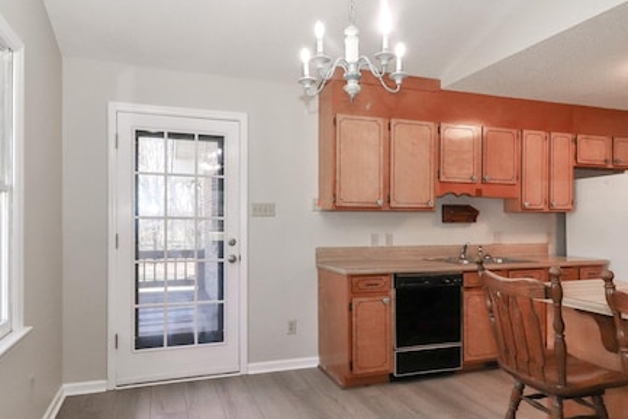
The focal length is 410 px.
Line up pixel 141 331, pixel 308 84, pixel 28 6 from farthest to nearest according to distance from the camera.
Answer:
pixel 141 331 → pixel 28 6 → pixel 308 84

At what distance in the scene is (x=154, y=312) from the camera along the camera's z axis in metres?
3.28

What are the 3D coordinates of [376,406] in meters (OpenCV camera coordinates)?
(0.43, 1.38, 2.86)

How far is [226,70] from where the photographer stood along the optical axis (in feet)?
11.2

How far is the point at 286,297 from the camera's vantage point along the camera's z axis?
3.62 meters

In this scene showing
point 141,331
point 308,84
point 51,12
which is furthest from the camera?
point 141,331

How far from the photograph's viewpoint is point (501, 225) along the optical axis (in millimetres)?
4392

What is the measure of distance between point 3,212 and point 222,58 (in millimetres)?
1941

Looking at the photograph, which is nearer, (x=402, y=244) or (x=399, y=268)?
(x=399, y=268)

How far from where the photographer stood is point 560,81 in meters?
3.67

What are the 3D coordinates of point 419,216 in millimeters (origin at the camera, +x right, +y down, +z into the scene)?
(1036, 77, 4080)

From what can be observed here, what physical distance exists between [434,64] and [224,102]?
1857 millimetres

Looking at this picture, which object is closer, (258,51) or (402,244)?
(258,51)

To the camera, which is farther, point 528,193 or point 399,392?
point 528,193

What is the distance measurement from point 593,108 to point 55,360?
5.45 meters

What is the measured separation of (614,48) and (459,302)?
2156 millimetres

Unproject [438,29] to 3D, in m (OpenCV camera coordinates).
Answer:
(0.96, -1.38, 3.24)

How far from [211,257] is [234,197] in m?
0.54

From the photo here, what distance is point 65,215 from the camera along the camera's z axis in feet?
10.0

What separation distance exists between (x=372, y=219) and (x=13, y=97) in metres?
2.86

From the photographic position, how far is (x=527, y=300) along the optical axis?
1773 millimetres

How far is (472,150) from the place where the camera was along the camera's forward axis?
12.9ft

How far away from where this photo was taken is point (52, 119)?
2.77 m
